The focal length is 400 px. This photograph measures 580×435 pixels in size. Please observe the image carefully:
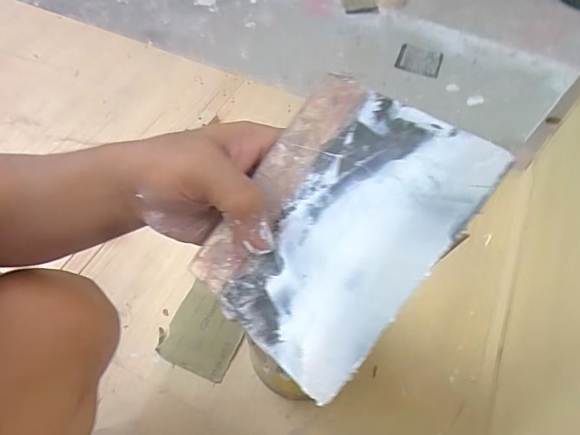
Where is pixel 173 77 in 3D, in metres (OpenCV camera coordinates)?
(-0.280, -0.336, 0.956)

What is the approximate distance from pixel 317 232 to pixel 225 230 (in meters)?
0.050

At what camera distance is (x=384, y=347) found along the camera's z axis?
1.972ft

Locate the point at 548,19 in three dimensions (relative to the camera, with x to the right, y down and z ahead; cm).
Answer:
(79.5, -61.1, 122.8)

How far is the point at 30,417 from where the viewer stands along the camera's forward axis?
283 mm

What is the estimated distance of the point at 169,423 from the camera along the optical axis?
1.842ft

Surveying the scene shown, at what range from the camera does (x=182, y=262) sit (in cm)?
64.9

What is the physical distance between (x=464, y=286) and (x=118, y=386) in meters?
0.562

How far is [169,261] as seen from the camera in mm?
653

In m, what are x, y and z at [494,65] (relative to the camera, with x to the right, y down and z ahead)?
(0.579, -0.432, 1.131)

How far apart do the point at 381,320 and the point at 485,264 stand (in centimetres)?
60.4

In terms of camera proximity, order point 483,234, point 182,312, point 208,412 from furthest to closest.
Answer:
1. point 483,234
2. point 182,312
3. point 208,412

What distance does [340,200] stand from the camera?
0.196 meters

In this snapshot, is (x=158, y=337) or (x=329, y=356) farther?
(x=158, y=337)

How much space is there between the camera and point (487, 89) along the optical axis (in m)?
1.101

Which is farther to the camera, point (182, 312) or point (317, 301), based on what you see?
point (182, 312)

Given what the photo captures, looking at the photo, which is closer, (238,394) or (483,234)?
(238,394)

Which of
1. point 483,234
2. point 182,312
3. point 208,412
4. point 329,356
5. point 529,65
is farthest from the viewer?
point 529,65

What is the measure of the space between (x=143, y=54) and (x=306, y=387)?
99.8 centimetres

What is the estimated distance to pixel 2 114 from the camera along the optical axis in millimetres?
851

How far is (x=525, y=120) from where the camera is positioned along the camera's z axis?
0.968 meters

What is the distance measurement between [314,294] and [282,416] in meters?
0.447

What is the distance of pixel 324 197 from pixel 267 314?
0.215 feet
